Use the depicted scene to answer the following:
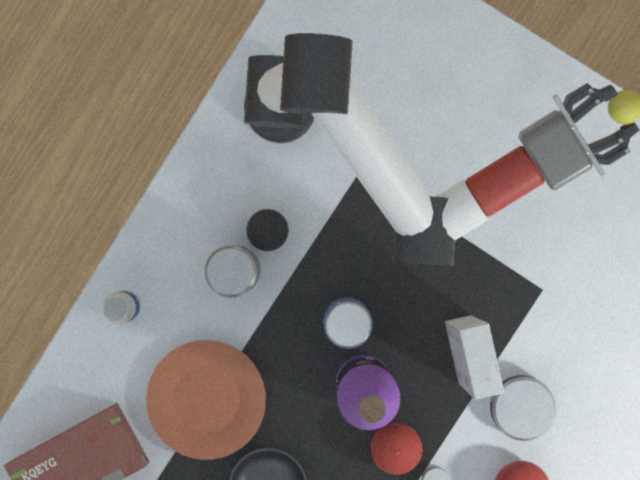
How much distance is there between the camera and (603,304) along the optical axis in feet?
6.083

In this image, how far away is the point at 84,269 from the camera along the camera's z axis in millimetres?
2683

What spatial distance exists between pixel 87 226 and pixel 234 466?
95.6cm

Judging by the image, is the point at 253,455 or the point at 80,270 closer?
the point at 253,455

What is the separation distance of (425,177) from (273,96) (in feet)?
1.179

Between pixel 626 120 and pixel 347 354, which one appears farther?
pixel 347 354

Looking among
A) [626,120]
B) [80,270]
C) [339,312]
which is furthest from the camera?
[80,270]

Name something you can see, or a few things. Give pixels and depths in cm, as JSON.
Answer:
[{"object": "box", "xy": [474, 356], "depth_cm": 165.9}, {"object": "ball", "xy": [624, 107], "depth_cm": 156.1}]

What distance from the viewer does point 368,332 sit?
174.9 centimetres

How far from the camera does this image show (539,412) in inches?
71.60

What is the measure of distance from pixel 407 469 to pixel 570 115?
1.735 feet

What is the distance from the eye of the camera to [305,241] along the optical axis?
185.4 centimetres

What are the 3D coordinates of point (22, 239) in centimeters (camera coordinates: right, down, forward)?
(-58.1, -0.1, 268.3)

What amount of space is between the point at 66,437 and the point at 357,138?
0.616 m

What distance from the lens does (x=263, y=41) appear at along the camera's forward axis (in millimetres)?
1855

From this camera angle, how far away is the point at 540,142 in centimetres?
156.9

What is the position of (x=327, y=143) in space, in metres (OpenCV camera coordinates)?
(0.010, -0.130, 1.855)

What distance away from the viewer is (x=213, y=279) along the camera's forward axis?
1.732 meters
